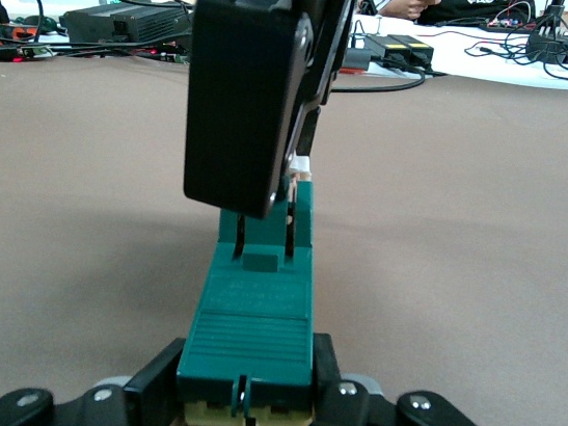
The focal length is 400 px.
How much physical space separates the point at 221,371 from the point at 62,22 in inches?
37.56

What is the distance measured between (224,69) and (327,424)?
0.323 ft

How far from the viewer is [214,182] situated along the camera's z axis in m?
0.132

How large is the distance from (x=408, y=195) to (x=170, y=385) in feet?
0.679

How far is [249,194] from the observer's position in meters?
0.132

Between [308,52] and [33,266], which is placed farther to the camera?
[33,266]

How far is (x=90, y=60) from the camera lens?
0.585m

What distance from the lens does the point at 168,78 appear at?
51.4 centimetres

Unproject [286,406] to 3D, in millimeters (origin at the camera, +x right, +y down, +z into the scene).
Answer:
(1, 60, 122)

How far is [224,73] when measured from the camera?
117 mm

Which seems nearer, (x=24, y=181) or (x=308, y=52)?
(x=308, y=52)

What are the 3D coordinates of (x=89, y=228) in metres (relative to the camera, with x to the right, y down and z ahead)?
(-0.114, 0.009, 0.234)

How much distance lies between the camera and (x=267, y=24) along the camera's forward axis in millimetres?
110

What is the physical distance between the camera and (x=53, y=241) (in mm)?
222

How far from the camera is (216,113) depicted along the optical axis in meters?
0.122

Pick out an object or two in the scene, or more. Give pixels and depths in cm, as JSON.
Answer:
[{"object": "slim green rectangular load switch", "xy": [260, 322], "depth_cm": 13.9}]

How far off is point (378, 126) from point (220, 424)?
0.327 meters

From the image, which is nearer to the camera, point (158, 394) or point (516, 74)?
point (158, 394)
